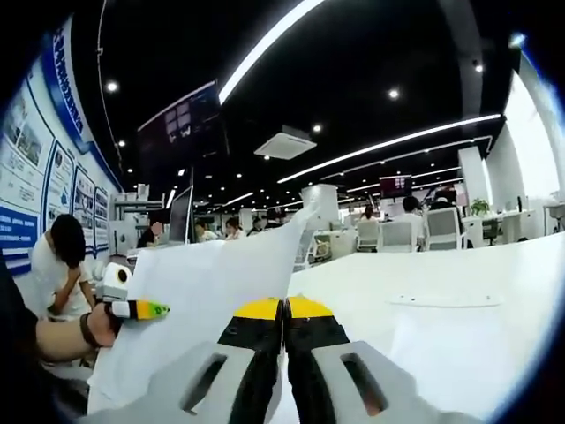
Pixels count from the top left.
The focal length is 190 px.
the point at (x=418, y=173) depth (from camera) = 484 cm
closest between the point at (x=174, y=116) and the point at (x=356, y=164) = The point at (x=174, y=116)
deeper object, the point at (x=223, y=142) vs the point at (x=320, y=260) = The point at (x=320, y=260)
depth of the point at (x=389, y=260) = 75 cm
